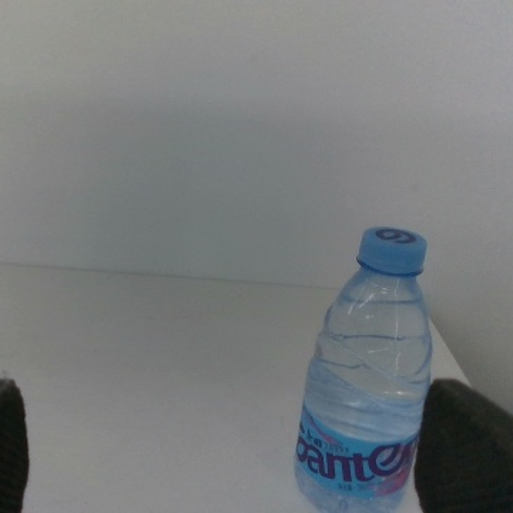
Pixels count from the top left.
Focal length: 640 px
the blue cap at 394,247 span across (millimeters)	29
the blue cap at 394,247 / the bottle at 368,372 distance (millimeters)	66
